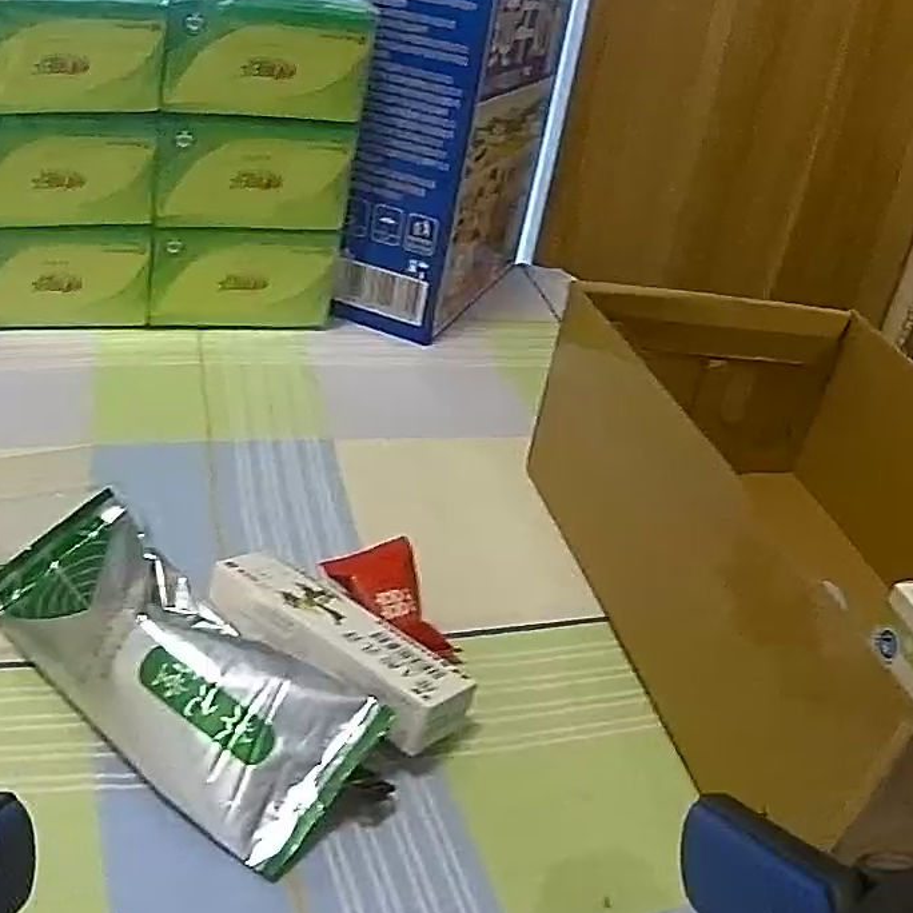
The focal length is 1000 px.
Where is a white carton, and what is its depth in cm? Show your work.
Position in the image: (346, 652)
Endpoints: (224, 560), (459, 730)
Size in pixels = √((459 - 224)² + (730 - 560)²) = 290 px
Real size ≈ 13.2 cm
Depth = focal length × real size / size in pixels = 1000 × 13.2 / 290 = 45.5 cm
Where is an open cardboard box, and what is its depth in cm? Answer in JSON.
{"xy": [701, 566], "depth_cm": 41.6}
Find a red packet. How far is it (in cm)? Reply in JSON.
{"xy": [387, 590], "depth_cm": 47.1}
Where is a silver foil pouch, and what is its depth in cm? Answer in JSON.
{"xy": [207, 701], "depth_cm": 38.5}
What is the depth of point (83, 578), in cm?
42.5
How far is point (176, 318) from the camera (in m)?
0.687
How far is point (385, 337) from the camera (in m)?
0.730
